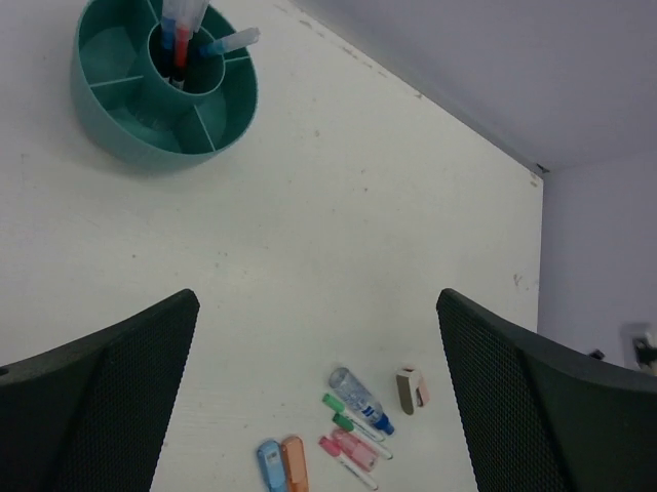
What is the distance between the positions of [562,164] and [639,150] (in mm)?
147

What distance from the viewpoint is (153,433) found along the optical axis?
11.2 centimetres

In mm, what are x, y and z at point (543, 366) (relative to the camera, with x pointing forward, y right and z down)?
(80, 42, 24)

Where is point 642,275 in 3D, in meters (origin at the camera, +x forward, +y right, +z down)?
(0.785, 0.610, 0.052)

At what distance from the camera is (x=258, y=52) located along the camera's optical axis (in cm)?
49.3

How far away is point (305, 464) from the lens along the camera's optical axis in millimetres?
480

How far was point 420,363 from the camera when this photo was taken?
63.1 centimetres

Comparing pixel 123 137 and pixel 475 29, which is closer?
pixel 123 137

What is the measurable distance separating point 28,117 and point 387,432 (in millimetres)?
544

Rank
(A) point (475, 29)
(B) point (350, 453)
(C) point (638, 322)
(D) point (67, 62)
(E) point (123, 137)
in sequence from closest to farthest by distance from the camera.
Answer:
(E) point (123, 137) < (D) point (67, 62) < (B) point (350, 453) < (A) point (475, 29) < (C) point (638, 322)

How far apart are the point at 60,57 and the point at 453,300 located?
0.422 metres

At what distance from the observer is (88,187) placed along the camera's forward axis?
371 millimetres

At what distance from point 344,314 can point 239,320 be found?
15.2cm

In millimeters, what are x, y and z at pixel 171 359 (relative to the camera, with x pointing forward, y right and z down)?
(126, -52, 35)

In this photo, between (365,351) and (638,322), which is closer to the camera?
(365,351)

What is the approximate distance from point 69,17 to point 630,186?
3.267 ft

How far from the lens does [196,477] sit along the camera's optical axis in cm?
41.1

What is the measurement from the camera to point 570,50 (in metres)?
0.595

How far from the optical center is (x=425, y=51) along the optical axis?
0.640 metres

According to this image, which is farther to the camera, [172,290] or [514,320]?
[514,320]

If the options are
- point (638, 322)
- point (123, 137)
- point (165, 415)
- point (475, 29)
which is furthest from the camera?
point (638, 322)

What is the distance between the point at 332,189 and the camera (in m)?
0.548

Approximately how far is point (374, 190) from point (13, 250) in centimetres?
43.1
